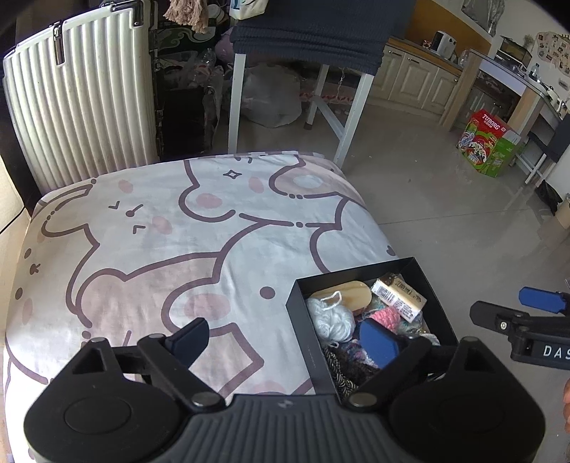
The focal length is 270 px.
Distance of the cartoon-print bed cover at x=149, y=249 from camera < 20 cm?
No.
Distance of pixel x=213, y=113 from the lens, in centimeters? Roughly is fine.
73 cm.
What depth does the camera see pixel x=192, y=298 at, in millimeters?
350 mm.
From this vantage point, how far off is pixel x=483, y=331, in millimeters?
611 mm.
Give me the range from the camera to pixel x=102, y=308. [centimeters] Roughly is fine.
31 cm.
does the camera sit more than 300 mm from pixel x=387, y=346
No.
